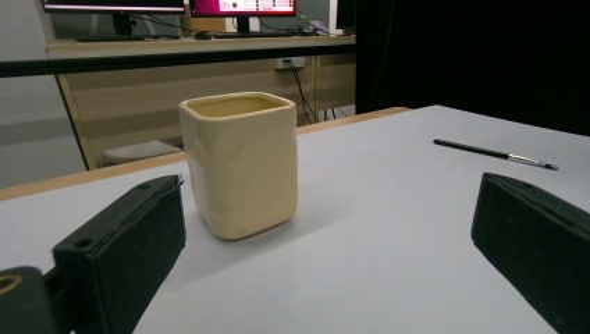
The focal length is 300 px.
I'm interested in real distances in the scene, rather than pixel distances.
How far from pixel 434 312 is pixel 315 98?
1.69 m

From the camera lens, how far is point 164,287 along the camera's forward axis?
8.42 inches

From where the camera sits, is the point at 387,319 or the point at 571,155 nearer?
the point at 387,319

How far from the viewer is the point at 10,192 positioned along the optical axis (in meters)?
0.38

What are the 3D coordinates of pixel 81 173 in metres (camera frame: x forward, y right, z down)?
(0.430, -0.308, 0.009)

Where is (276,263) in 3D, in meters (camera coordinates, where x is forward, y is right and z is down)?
(0.234, -0.015, 0.075)

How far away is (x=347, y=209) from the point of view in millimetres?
303

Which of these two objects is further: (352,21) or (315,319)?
(352,21)

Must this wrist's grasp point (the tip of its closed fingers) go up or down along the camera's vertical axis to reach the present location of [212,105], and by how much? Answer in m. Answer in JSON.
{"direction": "up", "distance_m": 0.064}

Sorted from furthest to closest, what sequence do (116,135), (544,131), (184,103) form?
(116,135) > (544,131) > (184,103)

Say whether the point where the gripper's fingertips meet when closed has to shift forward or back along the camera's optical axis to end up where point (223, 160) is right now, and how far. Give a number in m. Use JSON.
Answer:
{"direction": "forward", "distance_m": 0.110}

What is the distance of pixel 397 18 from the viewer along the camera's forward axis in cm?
143.5

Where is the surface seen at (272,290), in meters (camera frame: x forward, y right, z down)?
(0.211, -0.016, 0.086)

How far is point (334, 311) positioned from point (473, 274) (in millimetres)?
110

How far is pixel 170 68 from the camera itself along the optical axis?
52.04 inches

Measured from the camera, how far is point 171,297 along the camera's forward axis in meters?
0.21

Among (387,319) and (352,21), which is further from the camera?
(352,21)

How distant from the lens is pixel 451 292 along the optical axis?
205 mm

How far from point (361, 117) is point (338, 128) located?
16.1 centimetres

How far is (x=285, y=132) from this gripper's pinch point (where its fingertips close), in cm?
13.3

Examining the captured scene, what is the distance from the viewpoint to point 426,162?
1.335ft

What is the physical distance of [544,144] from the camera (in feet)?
1.51

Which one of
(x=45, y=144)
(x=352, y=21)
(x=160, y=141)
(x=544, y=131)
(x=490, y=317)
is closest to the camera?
(x=490, y=317)

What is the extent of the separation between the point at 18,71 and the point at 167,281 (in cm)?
97.0

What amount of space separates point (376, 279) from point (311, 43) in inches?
52.95

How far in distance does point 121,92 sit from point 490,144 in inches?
52.32

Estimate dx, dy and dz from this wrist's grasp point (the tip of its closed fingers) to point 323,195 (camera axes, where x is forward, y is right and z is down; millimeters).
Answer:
(215, 21, 24)
